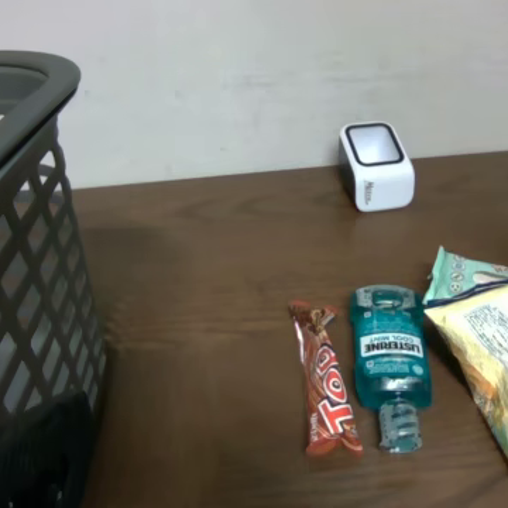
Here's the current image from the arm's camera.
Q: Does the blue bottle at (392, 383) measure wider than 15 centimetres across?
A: No
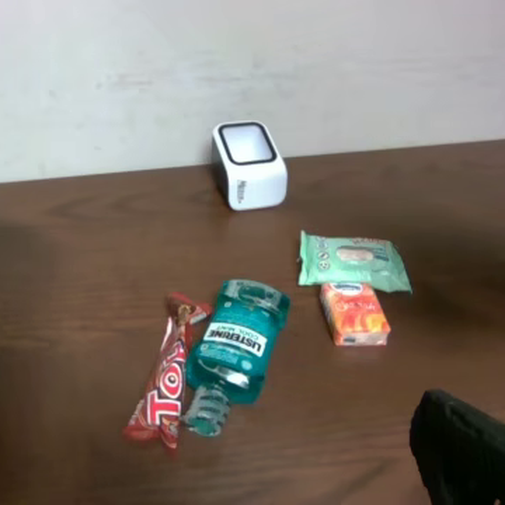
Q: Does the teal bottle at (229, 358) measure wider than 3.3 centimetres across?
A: Yes
